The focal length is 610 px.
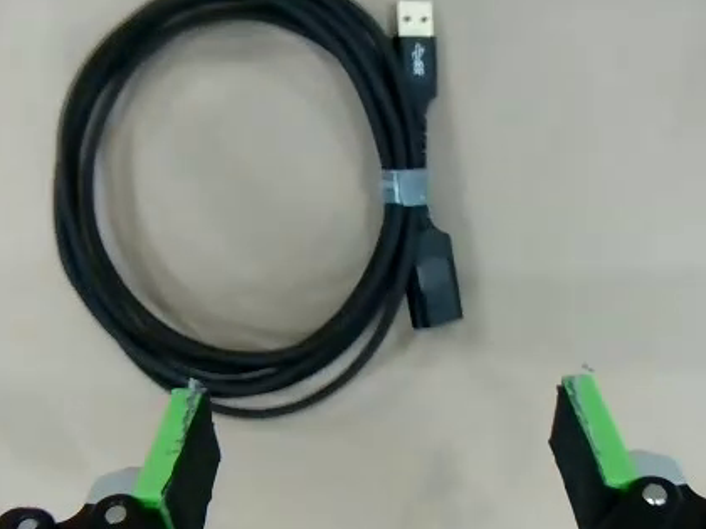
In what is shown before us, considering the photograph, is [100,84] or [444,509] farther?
[444,509]

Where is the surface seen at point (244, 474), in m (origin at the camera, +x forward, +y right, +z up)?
(0.238, -0.045, -0.086)

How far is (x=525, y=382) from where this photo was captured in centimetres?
21.7

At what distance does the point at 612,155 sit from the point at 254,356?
0.147m

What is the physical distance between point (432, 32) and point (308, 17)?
43 millimetres

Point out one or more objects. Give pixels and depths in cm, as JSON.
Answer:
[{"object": "coil", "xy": [79, 175], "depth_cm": 21.5}]

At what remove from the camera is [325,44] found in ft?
0.626

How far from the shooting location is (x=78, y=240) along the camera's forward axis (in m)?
0.215

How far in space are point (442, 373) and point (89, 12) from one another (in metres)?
0.195

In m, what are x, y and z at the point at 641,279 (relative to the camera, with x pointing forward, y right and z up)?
(0.204, 0.104, -0.006)

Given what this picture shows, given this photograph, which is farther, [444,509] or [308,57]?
[444,509]

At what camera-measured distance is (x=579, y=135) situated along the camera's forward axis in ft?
0.649

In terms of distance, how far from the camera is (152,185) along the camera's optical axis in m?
0.219

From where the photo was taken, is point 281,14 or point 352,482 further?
point 352,482

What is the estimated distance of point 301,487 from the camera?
0.775 feet

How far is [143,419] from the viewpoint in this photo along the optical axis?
0.785 feet

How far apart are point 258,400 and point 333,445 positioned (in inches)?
1.35

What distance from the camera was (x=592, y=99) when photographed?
195 millimetres
